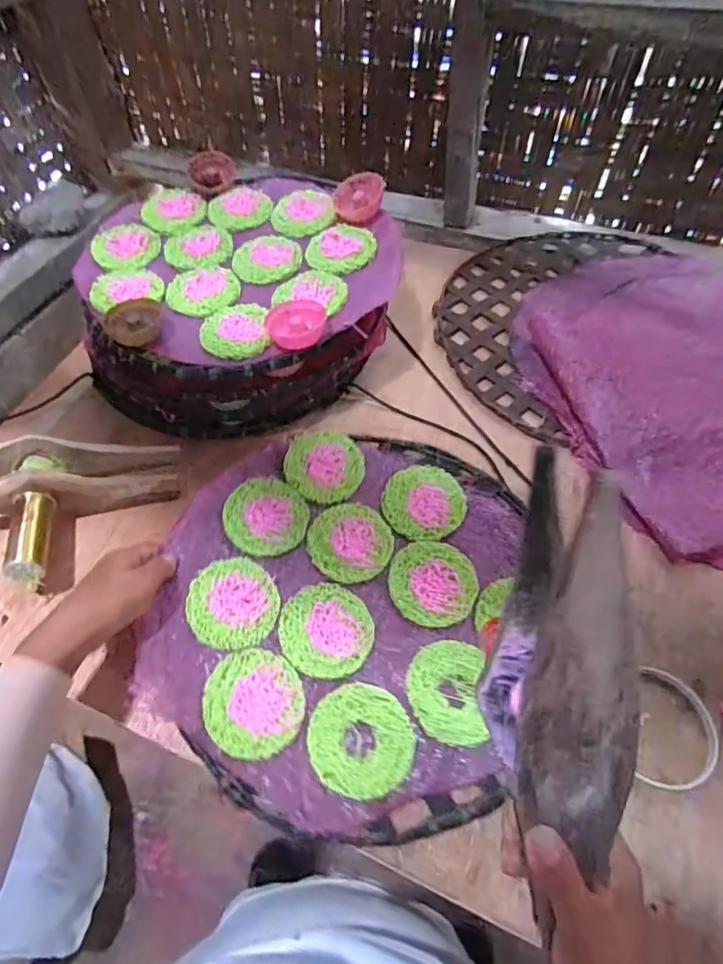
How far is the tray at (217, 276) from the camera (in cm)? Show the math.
Opposite edges: (72, 276), (400, 276)
True size ≈ 40.1 cm
Size in the image = 400 − 72 = 328 px
Focal length ≈ 540 px
Depth = focal length × true size / size in the image = 540 × 40.1 / 328 = 66.0 cm
